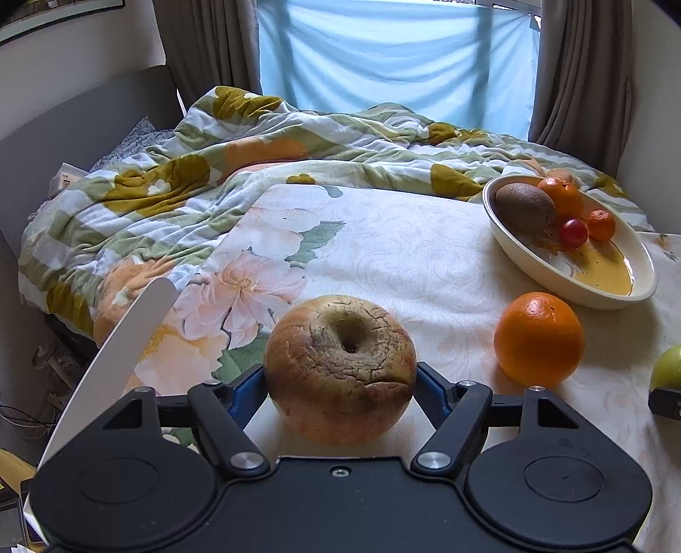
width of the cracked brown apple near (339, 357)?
2.3 inches.
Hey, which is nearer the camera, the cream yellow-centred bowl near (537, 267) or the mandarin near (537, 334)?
The mandarin.
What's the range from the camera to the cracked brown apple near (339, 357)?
4.5 inches.
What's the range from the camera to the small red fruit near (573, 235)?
9.2 inches.
